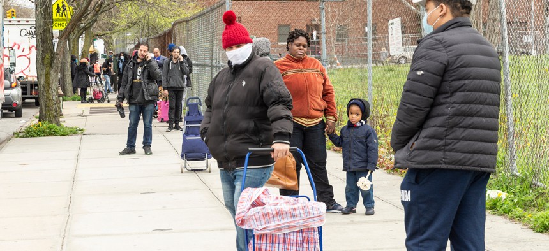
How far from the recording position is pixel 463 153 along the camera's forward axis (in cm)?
375

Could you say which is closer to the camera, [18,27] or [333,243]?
[333,243]

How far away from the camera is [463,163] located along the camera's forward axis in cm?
375

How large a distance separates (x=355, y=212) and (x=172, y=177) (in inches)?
136

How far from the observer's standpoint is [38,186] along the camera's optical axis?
9352 mm

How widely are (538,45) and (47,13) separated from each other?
1189 cm

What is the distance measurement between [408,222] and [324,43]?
8630mm

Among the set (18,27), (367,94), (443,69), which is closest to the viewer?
(443,69)

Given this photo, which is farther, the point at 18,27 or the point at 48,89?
the point at 18,27

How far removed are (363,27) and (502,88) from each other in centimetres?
404

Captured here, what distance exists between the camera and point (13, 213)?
7715mm

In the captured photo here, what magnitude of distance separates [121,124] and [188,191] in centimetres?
966

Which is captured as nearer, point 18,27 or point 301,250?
point 301,250

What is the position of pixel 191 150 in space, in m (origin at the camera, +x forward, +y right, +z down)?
(10.17, -1.15, 0.35)

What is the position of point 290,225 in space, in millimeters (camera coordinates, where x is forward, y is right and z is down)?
(3994, 85, 548)

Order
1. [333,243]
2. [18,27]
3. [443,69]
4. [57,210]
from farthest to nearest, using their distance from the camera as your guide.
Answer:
[18,27], [57,210], [333,243], [443,69]

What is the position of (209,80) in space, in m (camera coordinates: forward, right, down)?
(16.62, -1.47, -1.02)

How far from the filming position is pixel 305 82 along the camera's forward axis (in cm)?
688

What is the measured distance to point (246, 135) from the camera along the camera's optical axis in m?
4.75

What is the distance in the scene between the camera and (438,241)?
389 cm

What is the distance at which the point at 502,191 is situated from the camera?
7.52 m

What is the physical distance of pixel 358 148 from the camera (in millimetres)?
7047

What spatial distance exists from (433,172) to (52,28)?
1436 cm
